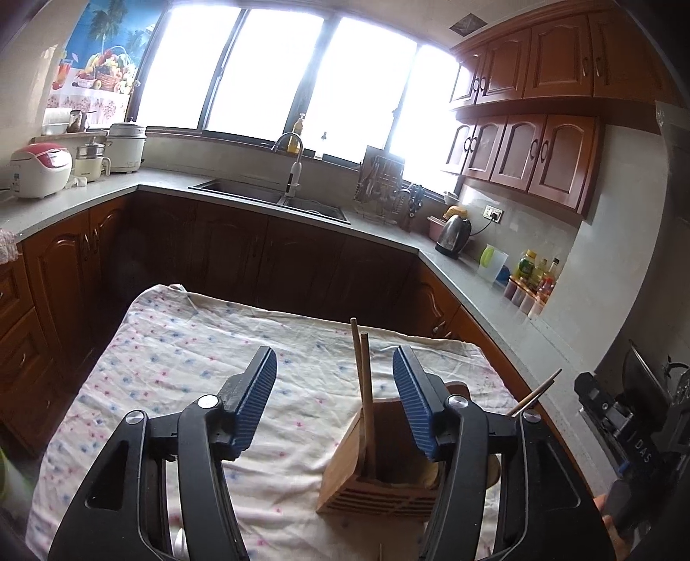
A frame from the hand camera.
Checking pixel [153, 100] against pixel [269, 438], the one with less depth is pixel [269, 438].
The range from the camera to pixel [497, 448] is 60 mm.
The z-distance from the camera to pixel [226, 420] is 71 mm.
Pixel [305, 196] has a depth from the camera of 1615 mm.
